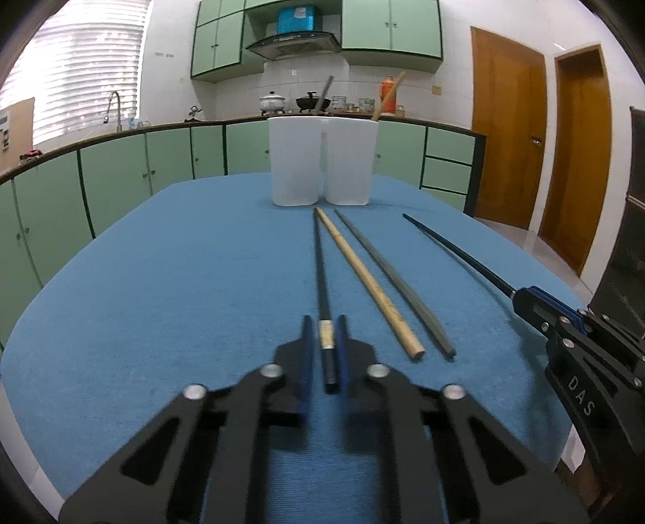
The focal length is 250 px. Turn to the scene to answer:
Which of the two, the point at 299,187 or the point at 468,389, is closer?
the point at 468,389

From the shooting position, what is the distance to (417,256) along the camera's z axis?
0.686 feet

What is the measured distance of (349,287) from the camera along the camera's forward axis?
166 mm

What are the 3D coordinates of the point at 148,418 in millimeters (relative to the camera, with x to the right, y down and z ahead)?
(-77, 67, 72)

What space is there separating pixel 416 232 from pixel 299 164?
170 millimetres

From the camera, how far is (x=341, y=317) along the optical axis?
124 millimetres

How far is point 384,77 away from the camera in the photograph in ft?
5.64

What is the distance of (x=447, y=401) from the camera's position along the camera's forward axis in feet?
0.20

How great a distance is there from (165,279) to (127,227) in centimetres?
20.1

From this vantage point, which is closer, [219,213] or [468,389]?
[468,389]

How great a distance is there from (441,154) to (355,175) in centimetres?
156.0

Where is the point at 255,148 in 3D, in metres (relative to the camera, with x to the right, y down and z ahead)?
(-0.569, -0.971, 1.833)

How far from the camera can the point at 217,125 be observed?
1.71m

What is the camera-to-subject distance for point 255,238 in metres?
0.23

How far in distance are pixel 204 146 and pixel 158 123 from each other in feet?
1.97

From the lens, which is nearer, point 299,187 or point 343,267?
point 343,267

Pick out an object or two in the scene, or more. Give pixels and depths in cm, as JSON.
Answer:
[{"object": "blue tablecloth", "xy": [161, 290], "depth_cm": 15.3}, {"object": "black chopstick", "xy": [321, 274], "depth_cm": 17.3}]

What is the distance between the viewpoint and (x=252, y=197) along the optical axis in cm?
37.0
